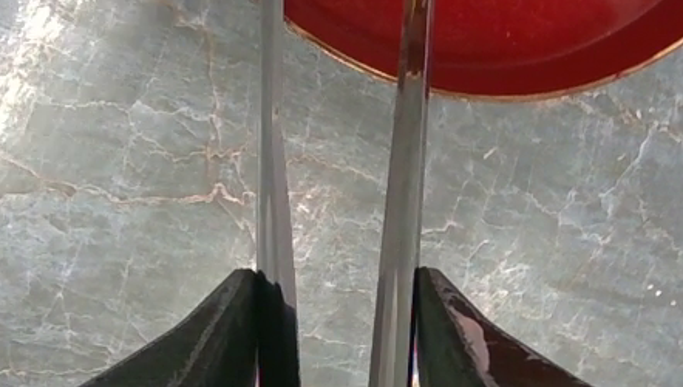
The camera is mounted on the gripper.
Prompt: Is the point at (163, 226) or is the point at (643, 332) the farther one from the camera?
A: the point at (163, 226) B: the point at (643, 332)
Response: B

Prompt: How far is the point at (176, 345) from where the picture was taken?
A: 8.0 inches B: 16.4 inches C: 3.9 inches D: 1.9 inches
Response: C

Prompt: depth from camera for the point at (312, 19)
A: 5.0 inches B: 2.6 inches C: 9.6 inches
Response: C

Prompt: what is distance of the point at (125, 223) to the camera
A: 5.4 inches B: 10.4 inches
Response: B

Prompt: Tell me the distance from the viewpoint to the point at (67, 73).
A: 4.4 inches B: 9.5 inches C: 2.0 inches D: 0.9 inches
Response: B

